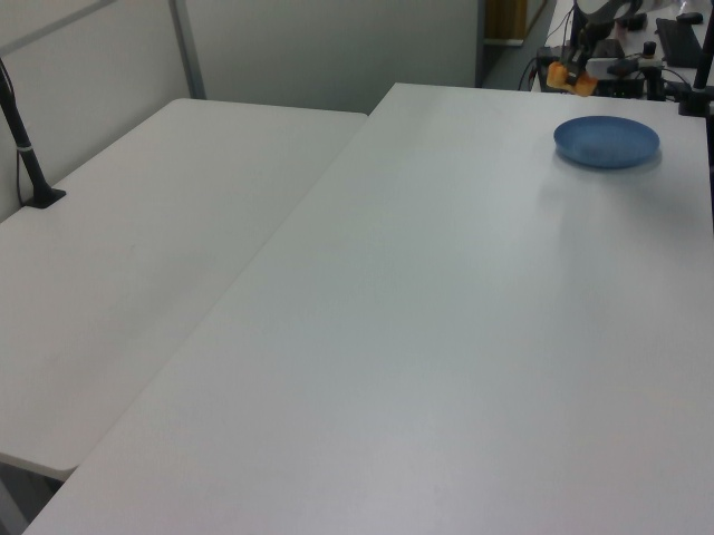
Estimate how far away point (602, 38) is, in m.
1.347
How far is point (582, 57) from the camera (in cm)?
138.9
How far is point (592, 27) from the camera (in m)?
1.324
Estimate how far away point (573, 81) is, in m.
1.459
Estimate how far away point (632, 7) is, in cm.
116.1
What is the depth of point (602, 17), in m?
1.163
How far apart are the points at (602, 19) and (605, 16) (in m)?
0.009
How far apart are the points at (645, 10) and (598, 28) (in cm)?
14.2
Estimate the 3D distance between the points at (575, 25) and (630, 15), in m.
0.179
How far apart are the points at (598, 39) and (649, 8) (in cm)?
16.4
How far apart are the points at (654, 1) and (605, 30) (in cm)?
16.1
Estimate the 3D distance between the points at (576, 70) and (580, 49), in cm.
4.3
